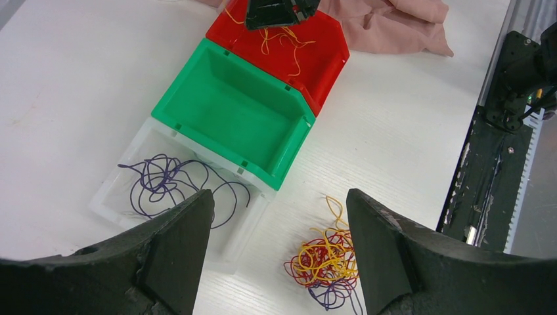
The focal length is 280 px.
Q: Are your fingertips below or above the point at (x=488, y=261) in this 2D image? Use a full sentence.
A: The fingertips appear above the point at (x=488, y=261) in the 2D image.
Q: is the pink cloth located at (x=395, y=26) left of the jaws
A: No.
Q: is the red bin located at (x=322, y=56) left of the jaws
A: No.
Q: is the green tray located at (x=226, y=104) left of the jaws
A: Yes.
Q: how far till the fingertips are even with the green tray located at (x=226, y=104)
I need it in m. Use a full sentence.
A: Moving straight along its axis, the tool tip reaches the level of the green tray located at (x=226, y=104) after 0.251 meters.
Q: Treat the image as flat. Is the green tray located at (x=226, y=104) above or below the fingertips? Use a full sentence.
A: The green tray located at (x=226, y=104) appears above the fingertips in the image.
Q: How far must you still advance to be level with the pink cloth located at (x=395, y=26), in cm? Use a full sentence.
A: Only counting the approach direction, the pink cloth located at (x=395, y=26) is forward of the fingertip plane by 37.6 centimeters.
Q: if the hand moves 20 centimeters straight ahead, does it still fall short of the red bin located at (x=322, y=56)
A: Yes.
